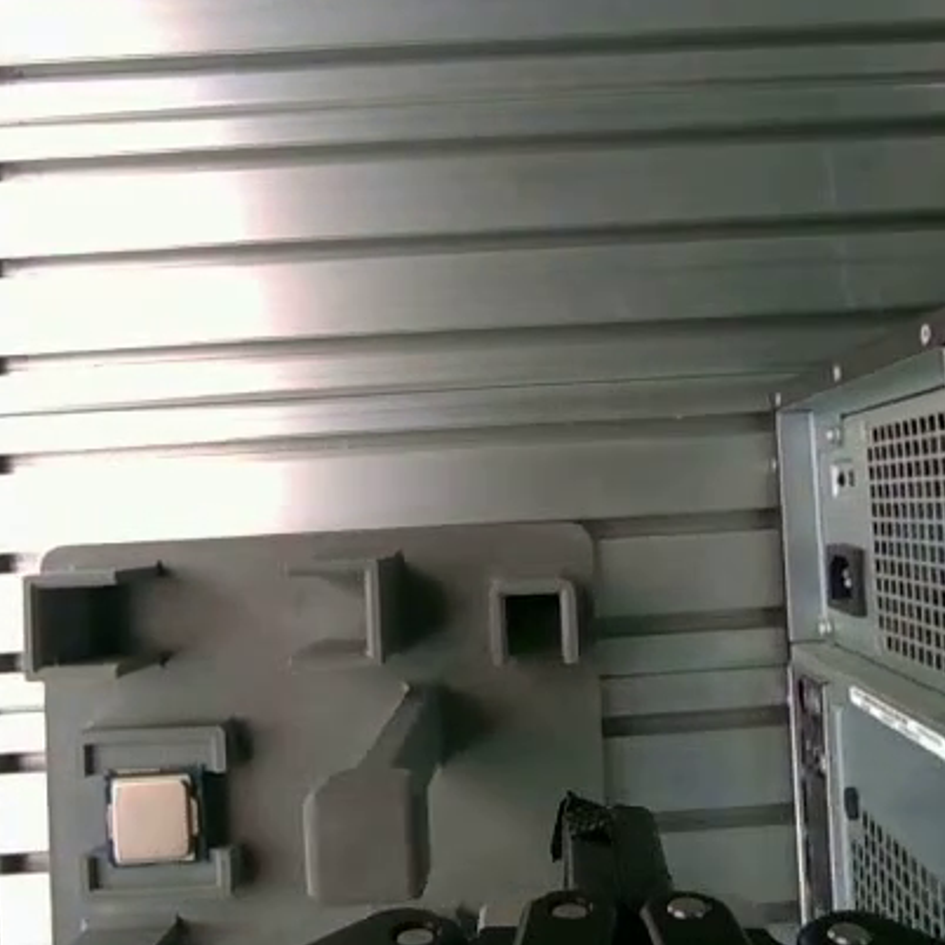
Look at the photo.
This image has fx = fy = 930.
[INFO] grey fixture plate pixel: <511, 727>
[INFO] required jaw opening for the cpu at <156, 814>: 3.3 cm
